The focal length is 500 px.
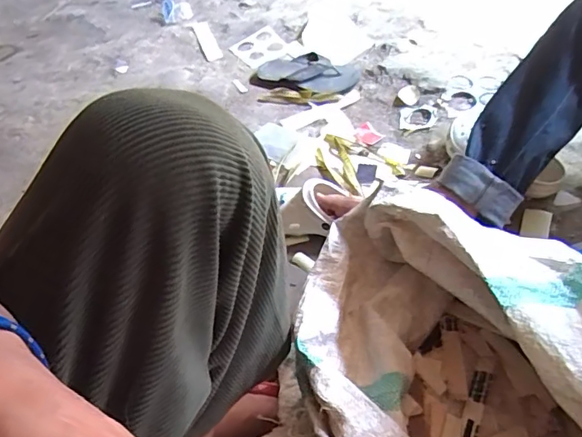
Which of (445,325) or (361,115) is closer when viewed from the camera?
(445,325)

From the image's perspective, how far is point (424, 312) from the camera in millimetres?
591

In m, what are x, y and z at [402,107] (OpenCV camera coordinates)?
(0.249, -0.247, 1.118)

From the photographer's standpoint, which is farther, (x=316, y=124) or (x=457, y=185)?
(x=316, y=124)

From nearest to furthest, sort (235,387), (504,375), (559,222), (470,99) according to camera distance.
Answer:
(235,387) < (504,375) < (559,222) < (470,99)

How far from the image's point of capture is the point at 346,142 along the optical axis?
1082 millimetres

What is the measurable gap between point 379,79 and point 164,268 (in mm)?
1006

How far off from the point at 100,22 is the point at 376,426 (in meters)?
1.464

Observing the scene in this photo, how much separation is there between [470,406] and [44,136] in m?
1.066

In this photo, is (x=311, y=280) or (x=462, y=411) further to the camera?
(x=311, y=280)

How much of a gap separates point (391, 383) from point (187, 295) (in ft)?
0.958

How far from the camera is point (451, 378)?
21.79 inches

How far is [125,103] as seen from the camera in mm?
265

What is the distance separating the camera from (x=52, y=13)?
1.582 meters

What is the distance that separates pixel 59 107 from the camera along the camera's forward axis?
1.222 m

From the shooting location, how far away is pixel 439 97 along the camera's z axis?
1093mm

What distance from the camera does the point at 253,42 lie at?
4.450 feet

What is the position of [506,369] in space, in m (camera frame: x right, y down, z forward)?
(0.239, 0.168, 0.556)

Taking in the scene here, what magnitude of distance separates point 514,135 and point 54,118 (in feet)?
3.343

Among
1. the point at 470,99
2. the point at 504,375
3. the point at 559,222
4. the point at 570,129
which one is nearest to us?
the point at 504,375

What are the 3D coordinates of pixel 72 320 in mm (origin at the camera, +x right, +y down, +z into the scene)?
(-114, 53, 257)

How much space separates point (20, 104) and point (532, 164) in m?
1.186

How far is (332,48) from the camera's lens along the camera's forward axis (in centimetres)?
136.2
